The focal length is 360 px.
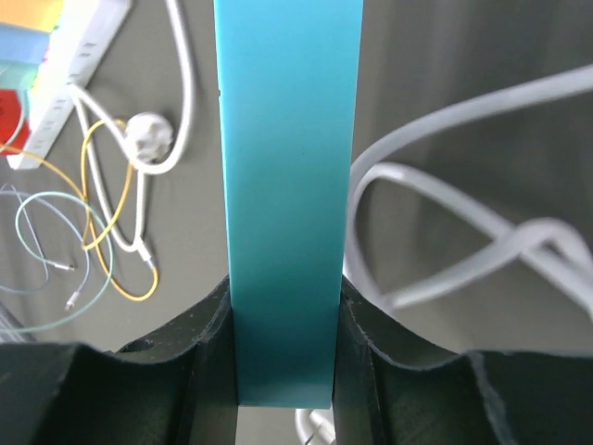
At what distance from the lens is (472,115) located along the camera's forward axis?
14.4 centimetres

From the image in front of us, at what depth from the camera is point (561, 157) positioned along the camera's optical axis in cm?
13.1

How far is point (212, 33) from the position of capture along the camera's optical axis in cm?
22.5

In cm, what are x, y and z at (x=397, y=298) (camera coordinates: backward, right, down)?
(-18.2, 5.1, 3.7)

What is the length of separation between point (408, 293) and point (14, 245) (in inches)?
27.17

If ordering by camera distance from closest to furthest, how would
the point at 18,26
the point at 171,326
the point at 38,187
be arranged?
the point at 171,326, the point at 18,26, the point at 38,187

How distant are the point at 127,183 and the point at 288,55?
0.927ft

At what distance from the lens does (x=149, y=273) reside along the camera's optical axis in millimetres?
340

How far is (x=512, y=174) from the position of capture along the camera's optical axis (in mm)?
142

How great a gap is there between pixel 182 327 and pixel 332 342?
0.139 feet

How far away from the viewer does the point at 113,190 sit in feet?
1.146

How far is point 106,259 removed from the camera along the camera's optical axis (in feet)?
1.290

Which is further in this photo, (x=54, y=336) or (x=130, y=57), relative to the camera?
(x=54, y=336)

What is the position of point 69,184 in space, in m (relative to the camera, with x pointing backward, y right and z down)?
(-0.412, -0.261, -0.048)

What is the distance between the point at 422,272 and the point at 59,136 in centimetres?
41.4

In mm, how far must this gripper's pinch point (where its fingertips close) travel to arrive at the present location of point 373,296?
62

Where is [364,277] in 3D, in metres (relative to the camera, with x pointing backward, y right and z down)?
(-0.191, 0.036, 0.027)

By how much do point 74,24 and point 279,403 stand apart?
0.309m

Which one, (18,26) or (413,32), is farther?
(18,26)

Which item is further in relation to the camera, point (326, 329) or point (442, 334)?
point (442, 334)

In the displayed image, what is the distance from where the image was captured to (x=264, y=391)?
0.365 ft

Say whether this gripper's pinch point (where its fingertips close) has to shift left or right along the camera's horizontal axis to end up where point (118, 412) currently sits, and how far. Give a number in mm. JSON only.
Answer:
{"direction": "left", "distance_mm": 18}

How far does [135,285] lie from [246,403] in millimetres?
290

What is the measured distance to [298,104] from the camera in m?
0.080

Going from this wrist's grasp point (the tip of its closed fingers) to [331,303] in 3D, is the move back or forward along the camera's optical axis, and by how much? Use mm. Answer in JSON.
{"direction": "back", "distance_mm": 50}

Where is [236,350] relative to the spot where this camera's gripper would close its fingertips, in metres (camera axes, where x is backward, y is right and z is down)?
(0.042, -0.014, 0.017)

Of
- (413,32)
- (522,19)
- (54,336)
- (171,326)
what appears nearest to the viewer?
(171,326)
